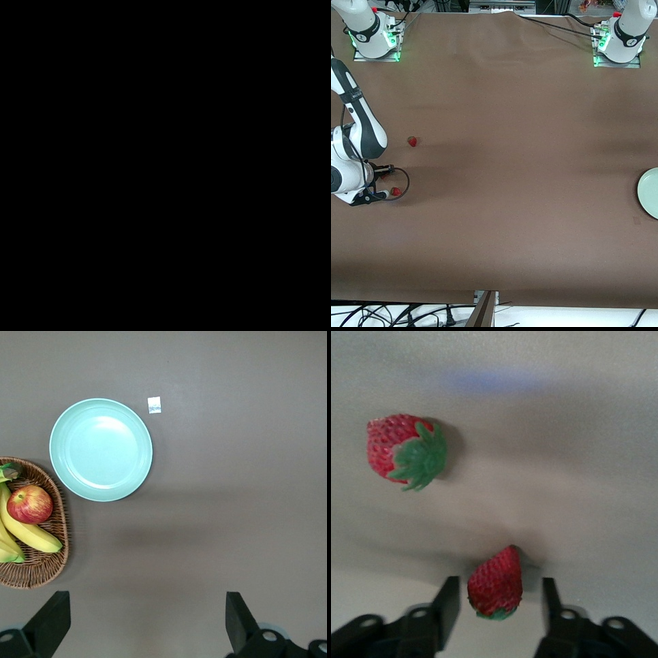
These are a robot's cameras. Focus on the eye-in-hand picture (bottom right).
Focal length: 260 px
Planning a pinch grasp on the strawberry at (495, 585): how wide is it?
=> Probably around 3.0 centimetres.
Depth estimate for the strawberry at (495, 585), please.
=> Approximately 13.6 centimetres.
